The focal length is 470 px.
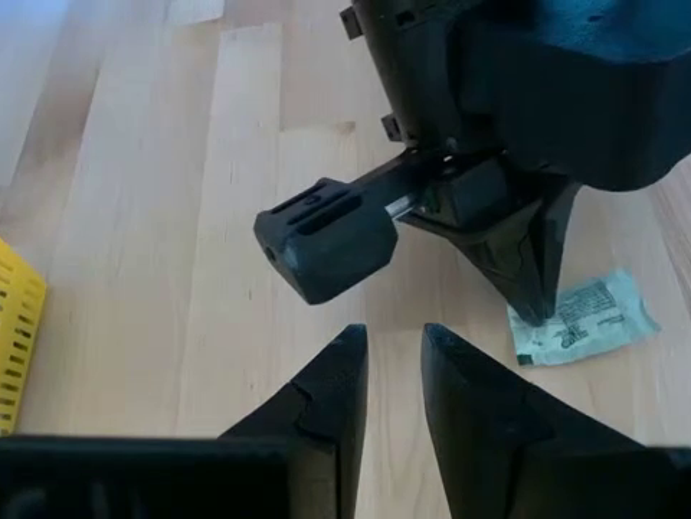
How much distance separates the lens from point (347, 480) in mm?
73

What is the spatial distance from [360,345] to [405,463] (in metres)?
0.125

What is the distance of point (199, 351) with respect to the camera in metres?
0.233

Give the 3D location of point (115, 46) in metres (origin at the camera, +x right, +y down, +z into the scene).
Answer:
(-0.174, -0.160, 0.347)

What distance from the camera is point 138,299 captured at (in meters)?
0.252

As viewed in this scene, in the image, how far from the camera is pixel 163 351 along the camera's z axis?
0.775 feet

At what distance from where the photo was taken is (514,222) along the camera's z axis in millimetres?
179

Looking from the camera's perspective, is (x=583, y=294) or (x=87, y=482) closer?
(x=87, y=482)

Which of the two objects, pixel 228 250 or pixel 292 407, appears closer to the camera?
pixel 292 407

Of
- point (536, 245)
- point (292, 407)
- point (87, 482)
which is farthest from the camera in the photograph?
point (536, 245)

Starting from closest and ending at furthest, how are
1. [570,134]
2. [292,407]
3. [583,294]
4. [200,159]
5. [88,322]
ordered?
[292,407] < [570,134] < [583,294] < [88,322] < [200,159]

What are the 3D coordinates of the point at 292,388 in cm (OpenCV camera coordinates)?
(-0.8, 2.1, 7.4)

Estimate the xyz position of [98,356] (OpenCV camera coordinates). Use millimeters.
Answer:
(-130, 51, 241)

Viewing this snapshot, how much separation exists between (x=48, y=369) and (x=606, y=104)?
0.898 feet

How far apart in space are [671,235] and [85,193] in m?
0.326

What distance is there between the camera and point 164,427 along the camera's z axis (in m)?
0.219

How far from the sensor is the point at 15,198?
300mm

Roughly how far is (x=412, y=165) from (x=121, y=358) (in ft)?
0.586

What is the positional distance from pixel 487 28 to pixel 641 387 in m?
0.156

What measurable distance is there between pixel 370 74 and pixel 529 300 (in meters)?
0.173

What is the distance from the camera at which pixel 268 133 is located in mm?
285

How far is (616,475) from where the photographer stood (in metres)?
0.037

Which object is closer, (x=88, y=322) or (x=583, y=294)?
(x=583, y=294)
